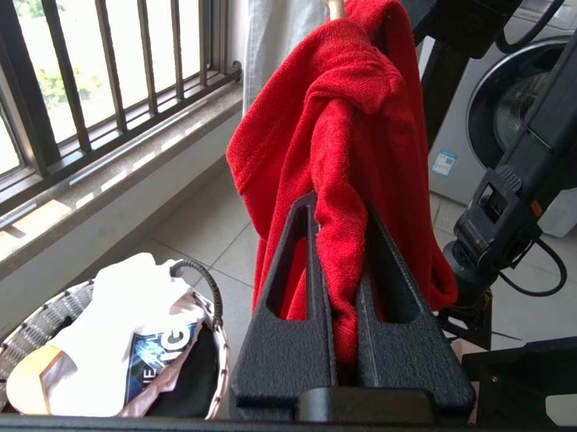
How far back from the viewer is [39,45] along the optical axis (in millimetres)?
858

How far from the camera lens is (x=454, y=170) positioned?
1502 mm

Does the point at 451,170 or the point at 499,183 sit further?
the point at 451,170

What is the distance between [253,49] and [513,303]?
1162 millimetres

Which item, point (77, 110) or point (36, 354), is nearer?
point (36, 354)

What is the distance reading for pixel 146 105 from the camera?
120.1cm

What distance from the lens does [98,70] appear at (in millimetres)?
1013

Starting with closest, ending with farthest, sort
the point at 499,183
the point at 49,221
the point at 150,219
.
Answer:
1. the point at 499,183
2. the point at 49,221
3. the point at 150,219

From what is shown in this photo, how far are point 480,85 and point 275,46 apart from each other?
2.564 feet

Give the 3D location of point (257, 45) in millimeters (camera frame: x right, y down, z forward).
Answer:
(-67, -370, 852)

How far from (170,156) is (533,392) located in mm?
1106

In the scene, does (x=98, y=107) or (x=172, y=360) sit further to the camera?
(x=98, y=107)

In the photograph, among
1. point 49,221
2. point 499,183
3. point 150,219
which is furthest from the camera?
point 150,219

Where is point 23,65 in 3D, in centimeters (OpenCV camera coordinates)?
(-53.6, -30.6, 79.8)

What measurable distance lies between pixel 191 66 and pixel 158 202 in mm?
477

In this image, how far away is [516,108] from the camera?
129.3 centimetres

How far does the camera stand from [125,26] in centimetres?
103.1

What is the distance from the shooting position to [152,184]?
3.813ft

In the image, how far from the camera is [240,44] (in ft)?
4.579

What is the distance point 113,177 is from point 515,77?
1.253 meters

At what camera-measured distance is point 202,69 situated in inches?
53.06

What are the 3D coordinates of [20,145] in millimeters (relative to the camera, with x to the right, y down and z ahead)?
(-615, -162, 905)

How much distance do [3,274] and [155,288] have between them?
377mm
